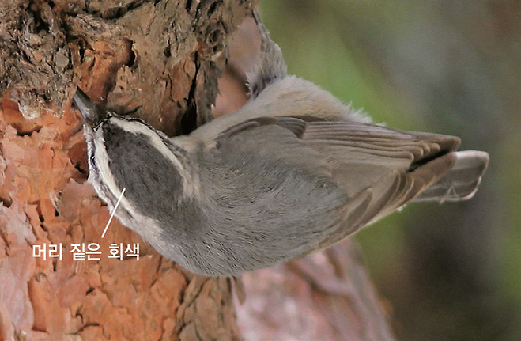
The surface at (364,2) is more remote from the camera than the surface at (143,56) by 8.7cm.
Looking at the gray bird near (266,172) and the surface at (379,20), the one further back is the surface at (379,20).
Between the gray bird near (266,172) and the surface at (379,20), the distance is 9.9cm.
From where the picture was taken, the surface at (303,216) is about 19.5cm away.
